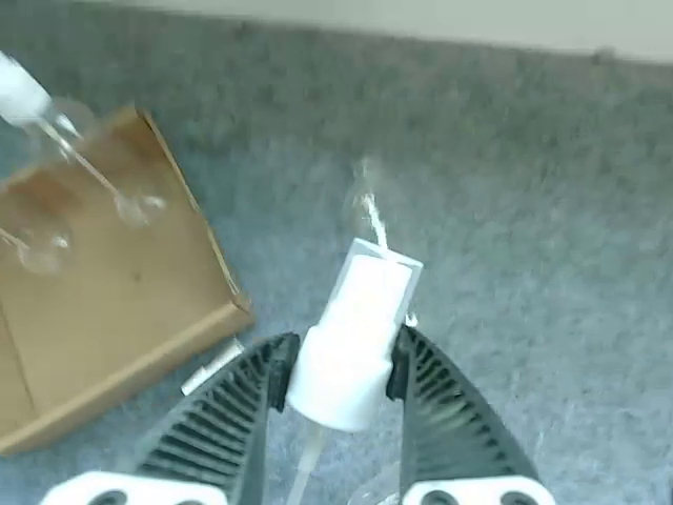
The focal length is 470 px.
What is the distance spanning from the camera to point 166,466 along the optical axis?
7.8 centimetres

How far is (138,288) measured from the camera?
1.025ft

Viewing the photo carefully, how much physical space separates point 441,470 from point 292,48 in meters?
0.33

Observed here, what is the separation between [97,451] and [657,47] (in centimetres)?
42.7

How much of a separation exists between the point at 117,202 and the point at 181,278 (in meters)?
0.07

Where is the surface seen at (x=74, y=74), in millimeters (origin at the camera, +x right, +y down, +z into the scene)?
(-214, -139, 369)

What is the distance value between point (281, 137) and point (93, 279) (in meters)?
0.16

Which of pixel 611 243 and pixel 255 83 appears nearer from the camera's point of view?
pixel 611 243

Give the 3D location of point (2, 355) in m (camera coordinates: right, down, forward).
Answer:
(-0.209, 0.062, 0.286)

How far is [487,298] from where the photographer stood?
0.930 ft

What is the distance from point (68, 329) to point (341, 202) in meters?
0.20

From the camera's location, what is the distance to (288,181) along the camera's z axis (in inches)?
12.65

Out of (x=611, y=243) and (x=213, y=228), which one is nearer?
(x=611, y=243)

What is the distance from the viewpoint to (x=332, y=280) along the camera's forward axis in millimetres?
298

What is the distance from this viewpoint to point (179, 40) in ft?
1.20

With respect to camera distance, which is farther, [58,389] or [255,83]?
[255,83]

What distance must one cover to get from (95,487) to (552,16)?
0.33m

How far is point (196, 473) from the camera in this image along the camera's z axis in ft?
0.25

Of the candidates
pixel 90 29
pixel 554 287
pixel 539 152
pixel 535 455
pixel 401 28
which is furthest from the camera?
pixel 90 29

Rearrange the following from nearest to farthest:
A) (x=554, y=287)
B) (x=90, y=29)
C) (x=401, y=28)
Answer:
(x=554, y=287) → (x=401, y=28) → (x=90, y=29)

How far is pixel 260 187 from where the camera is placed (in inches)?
12.71

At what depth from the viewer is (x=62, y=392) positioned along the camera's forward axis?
29.8cm

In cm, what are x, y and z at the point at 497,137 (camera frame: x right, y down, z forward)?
(9.7, -7.6, 31.0)
